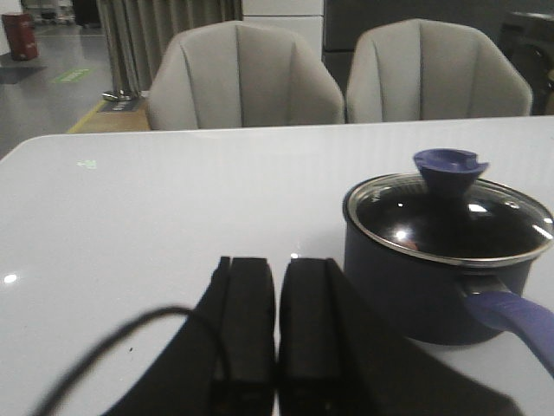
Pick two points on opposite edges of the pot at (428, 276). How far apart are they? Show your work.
Actual size ≈ 16.7 cm
Edge pixels: (448, 149), (448, 344)
Size in pixels = 344 - 149 = 195 px
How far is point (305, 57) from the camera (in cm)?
108.5
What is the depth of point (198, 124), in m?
1.09
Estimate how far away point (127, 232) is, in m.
0.52
